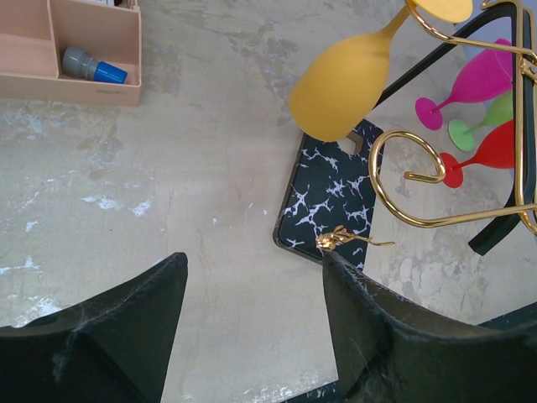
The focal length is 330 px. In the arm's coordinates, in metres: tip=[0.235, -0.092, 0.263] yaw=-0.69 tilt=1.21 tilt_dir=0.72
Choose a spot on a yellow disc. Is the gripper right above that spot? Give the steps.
Yellow disc: pixel (457, 14)
Spot straight below the gripper: (173, 296)
Error right in the picture ≈ 0.135 m
Error up in the picture ≈ 0.175 m
Picture right, in the arm's axes = (cos(yaw), sin(yaw)) = (cos(-0.69), sin(-0.69)) = (0.771, -0.637)
Picture up, in the arm's axes = (-sin(yaw), cos(yaw)) = (0.637, 0.771)
Move = error right * picture right + error up * picture up = 0.135 * (0.771, -0.637) + 0.175 * (0.637, 0.771) = (0.216, 0.049) m
New position = tip + move = (0.235, -0.092) + (0.216, 0.049) = (0.451, -0.043) m
Length of the move = sqrt(0.216^2 + 0.049^2) = 0.221 m
Lined up (within 0.02 m)? 0.221 >= 0.02, so no
